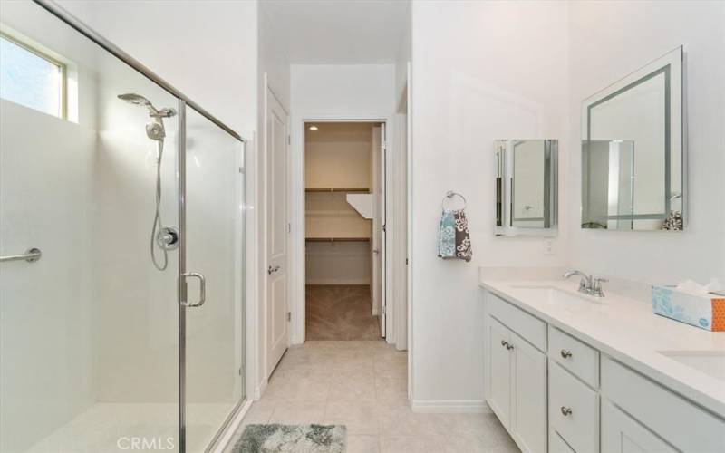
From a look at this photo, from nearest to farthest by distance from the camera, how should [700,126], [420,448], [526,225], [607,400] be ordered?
1. [607,400]
2. [700,126]
3. [420,448]
4. [526,225]

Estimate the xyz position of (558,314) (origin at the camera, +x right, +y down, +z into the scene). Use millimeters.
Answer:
(830, 374, 1327)

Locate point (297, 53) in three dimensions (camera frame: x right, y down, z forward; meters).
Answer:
(-0.63, -1.69, 3.05)

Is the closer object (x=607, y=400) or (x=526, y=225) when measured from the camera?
(x=607, y=400)

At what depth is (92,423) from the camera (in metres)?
1.49

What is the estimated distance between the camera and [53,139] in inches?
56.8

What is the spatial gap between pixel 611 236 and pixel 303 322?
2.67 metres

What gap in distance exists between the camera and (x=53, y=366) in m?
1.51

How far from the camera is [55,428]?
57.2 inches

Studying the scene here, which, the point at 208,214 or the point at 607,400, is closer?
the point at 607,400

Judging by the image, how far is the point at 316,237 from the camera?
586cm

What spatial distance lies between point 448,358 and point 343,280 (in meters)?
4.13

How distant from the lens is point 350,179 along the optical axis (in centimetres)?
574

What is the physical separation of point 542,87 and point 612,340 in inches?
68.0

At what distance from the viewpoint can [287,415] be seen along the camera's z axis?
6.71 ft

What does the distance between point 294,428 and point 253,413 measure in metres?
0.35

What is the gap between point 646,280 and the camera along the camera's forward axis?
152cm

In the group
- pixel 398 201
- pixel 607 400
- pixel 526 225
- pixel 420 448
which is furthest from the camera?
pixel 398 201

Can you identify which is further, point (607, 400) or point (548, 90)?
point (548, 90)

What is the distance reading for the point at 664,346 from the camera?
999 millimetres

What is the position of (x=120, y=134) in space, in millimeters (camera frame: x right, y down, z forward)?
(-1243, -473, 1614)

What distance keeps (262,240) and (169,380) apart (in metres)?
1.04

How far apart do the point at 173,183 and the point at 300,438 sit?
1579mm
